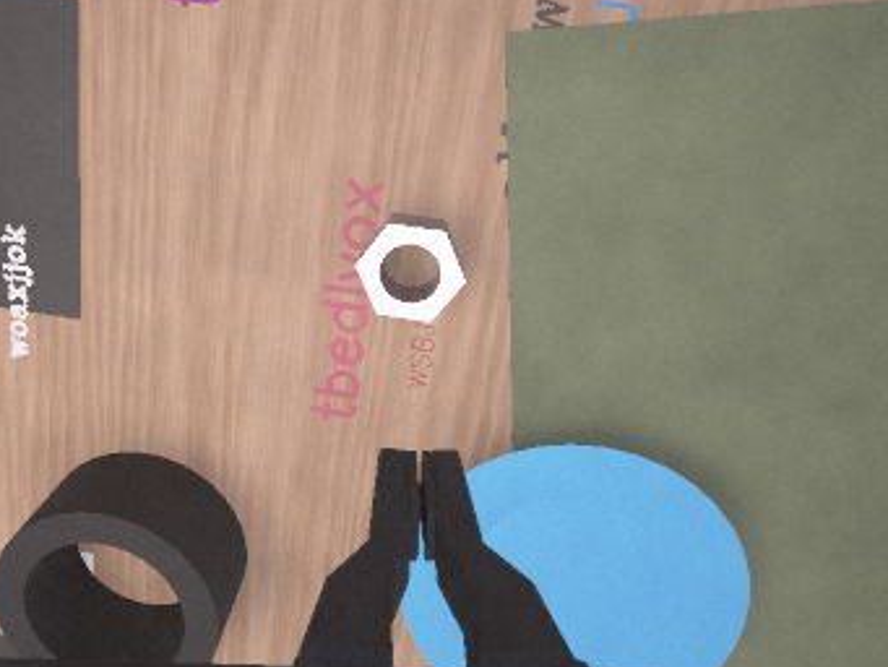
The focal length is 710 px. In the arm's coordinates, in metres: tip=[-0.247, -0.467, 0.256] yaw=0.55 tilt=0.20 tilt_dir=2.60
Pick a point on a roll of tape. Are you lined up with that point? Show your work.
Roll of tape: at (141, 522)
Spot straight below the gripper: (432, 245)
Offset right in the image ≈ -0.119 m
Offset up in the image ≈ -0.114 m
Image right, in the arm's axes = (cos(yaw), sin(yaw)) = (cos(0.55), sin(0.55)) = (0.853, 0.523)
Image up, in the arm's axes = (-sin(yaw), cos(yaw)) = (-0.523, 0.853)
Move = offset right · image right + offset up · image up = -0.119 · (0.853, 0.523) + (-0.114) · (-0.523, 0.853) = (-0.042, -0.159) m
Goal = tip + move = (-0.247, -0.467) + (-0.042, -0.159) = (-0.289, -0.626) m
Distance to move = √((-0.042)² + (-0.159)²) = 0.164 m
Lined up (within 0.02 m)? 0.164 ≥ 0.02, so no
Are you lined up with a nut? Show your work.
Nut: at (397, 293)
Spot straight below the gripper: (432, 245)
Offset right in the image ≈ -0.014 m
Offset up in the image ≈ -0.017 m
Image right, in the arm's axes = (cos(yaw), sin(yaw)) = (cos(0.55), sin(0.55)) = (0.853, 0.523)
Image up, in the arm's axes = (-sin(yaw), cos(yaw)) = (-0.523, 0.853)
Move = offset right · image right + offset up · image up = -0.014 · (0.853, 0.523) + (-0.017) · (-0.523, 0.853) = (-0.003, -0.022) m
Goal = tip + move = (-0.247, -0.467) + (-0.003, -0.022) = (-0.250, -0.489) m
Distance to move = √((-0.003)² + (-0.022)²) = 0.022 m
Lined up (within 0.02 m)? 0.022 ≥ 0.02, so no
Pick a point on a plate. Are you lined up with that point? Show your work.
Plate: at (602, 561)
Spot straight below the gripper: (432, 245)
Offset right in the image ≈ 0.083 m
Offset up in the image ≈ -0.147 m
Image right, in the arm's axes = (cos(yaw), sin(yaw)) = (cos(0.55), sin(0.55)) = (0.853, 0.523)
Image up, in the arm's axes = (-sin(yaw), cos(yaw)) = (-0.523, 0.853)
Move = offset right · image right + offset up · image up = 0.083 · (0.853, 0.523) + (-0.147) · (-0.523, 0.853) = (0.148, -0.082) m
Goal = tip + move = (-0.247, -0.467) + (0.148, -0.082) = (-0.099, -0.549) m
Distance to move = √(0.148² + (-0.082)²) = 0.169 m
Lined up (within 0.02 m)? 0.169 ≥ 0.02, so no
